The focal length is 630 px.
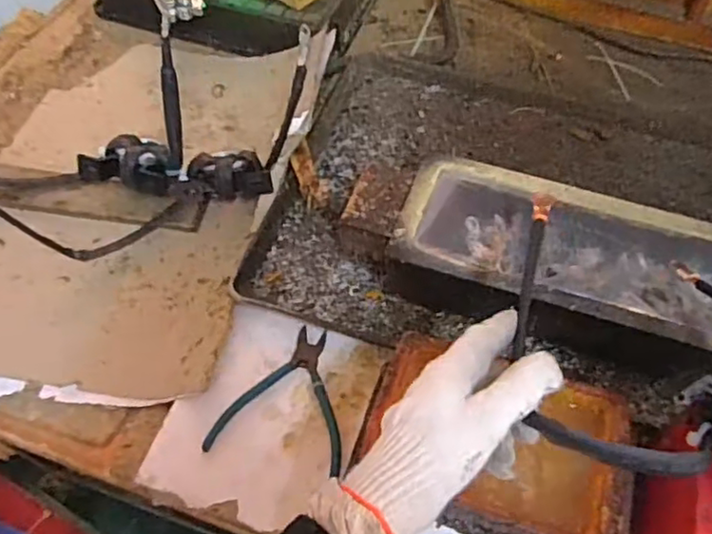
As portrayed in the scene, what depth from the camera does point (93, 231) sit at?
75.1 centimetres

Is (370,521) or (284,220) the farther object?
(284,220)

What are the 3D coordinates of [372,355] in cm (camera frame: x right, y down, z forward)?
(1.6, 8.7, 61.9)

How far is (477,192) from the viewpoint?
0.624 meters

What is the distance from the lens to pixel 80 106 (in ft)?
2.764

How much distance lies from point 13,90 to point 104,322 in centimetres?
39.0

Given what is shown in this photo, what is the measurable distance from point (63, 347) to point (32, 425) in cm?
7.9

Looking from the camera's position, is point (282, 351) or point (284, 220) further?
point (284, 220)

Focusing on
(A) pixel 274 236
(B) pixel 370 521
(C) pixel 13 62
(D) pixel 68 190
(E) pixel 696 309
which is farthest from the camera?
(C) pixel 13 62

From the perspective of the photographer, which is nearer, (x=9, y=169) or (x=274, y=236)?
(x=274, y=236)

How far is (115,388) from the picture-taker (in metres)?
0.634

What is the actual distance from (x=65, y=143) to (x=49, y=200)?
94mm

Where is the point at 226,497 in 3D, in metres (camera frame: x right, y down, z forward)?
(-0.110, 0.198, 0.553)

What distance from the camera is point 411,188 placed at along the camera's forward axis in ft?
2.077

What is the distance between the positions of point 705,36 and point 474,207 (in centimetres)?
56.0

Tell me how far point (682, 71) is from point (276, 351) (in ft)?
2.283

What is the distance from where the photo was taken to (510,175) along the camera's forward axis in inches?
25.06

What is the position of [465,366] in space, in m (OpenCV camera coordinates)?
(0.066, 0.060, 0.380)

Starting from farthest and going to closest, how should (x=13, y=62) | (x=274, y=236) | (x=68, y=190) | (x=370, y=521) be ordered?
(x=13, y=62) → (x=68, y=190) → (x=274, y=236) → (x=370, y=521)

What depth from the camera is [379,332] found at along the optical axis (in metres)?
0.624

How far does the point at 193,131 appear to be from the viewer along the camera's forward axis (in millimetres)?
834

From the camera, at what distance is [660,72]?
2.868ft

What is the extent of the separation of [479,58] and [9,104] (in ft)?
2.064
